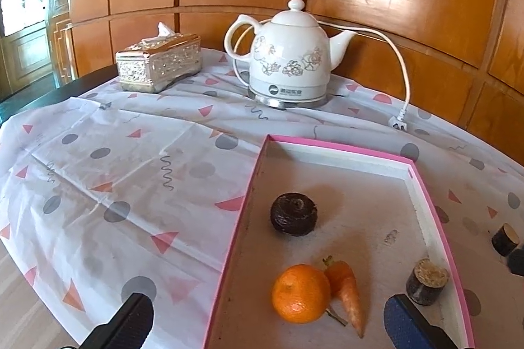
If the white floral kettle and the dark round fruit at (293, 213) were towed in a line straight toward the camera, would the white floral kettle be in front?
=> No.
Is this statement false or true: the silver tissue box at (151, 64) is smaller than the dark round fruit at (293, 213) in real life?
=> False.
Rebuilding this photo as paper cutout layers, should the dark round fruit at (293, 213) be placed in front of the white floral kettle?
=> Yes.
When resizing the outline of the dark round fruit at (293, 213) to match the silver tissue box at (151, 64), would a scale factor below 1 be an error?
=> Yes.
